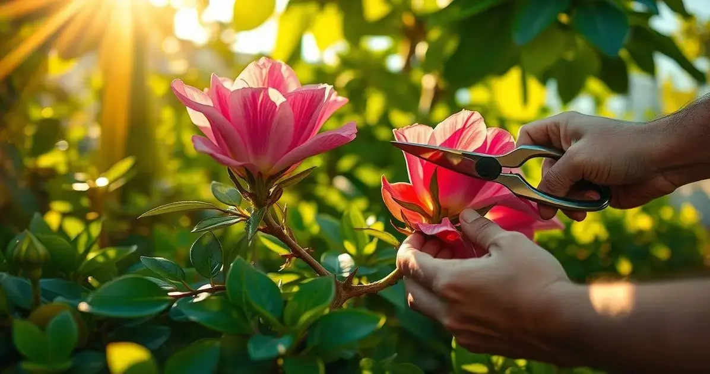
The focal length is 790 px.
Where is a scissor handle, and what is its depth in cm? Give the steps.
Pixel: (544, 196)
Endpoints: (497, 158), (606, 206)
Size in pixels = √((606 − 497)² + (206 − 158)²) = 119 px
Real size ≈ 10.5 cm
Distance = focal length × real size ÷ size in pixels = 790 × 10.5 ÷ 119 = 69.7 cm
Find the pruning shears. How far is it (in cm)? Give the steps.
Pixel: (502, 177)
Endpoints: (393, 141), (611, 199)
Size in pixels = √((611 − 393)² + (199 − 141)²) = 226 px
Real size ≈ 19.0 cm
Distance = focal length × real size ÷ size in pixels = 790 × 19.0 ÷ 226 = 66.4 cm
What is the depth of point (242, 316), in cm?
55.9
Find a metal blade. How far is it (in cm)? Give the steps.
Pixel: (444, 157)
Endpoints: (390, 142), (484, 178)
Size in pixels = √((484 − 390)² + (178 − 142)²) = 101 px
Real size ≈ 8.1 cm
Distance = focal length × real size ÷ size in pixels = 790 × 8.1 ÷ 101 = 63.4 cm
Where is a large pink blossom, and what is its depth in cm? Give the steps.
Pixel: (263, 119)
Endpoints: (189, 113), (355, 127)
Size in pixels = √((355 − 189)² + (127 − 113)²) = 167 px
Real size ≈ 12.7 cm
Distance = focal length × real size ÷ size in pixels = 790 × 12.7 ÷ 167 = 60.1 cm
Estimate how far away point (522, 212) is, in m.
0.66
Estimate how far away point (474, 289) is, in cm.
55.8
